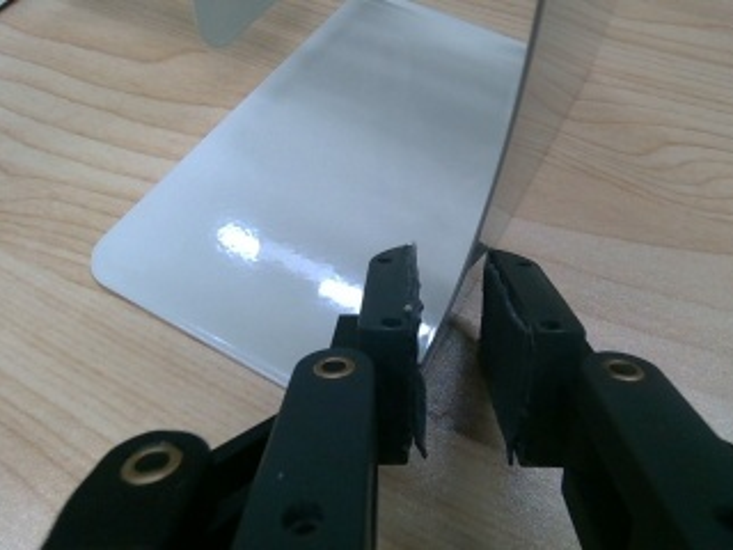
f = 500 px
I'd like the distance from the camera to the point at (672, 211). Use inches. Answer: about 5.0 in
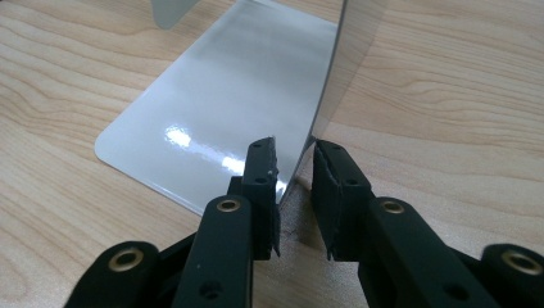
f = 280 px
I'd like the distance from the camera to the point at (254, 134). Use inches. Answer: about 5.0 in
